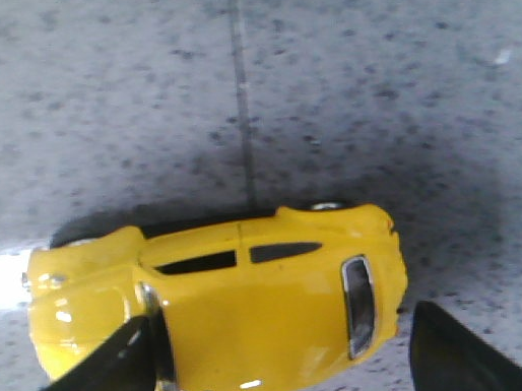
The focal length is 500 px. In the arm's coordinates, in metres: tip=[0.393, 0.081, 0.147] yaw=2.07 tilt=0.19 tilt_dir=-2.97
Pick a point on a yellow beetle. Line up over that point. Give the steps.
Yellow beetle: at (275, 303)
Spot straight below the gripper: (291, 347)
Offset right in the picture ≈ -0.004 m
Offset up in the picture ≈ 0.012 m
Picture right, in the arm's axes = (cos(yaw), sin(yaw)) = (cos(2.07), sin(2.07)) = (-0.479, 0.878)
Picture up, in the arm's axes = (-sin(yaw), cos(yaw)) = (-0.878, -0.479)
Move = offset right × picture right + offset up × picture up = -0.004 × (-0.479, 0.878) + 0.012 × (-0.878, -0.479) = (-0.009, -0.009) m
Target = tip + move = (0.393, 0.081) + (-0.009, -0.009) = (0.384, 0.072) m
Length of the move = √((-0.009)² + (-0.009)²) = 0.013 m
Lined up to begin with (within 0.02 m)? 0.013 < 0.02, so yes
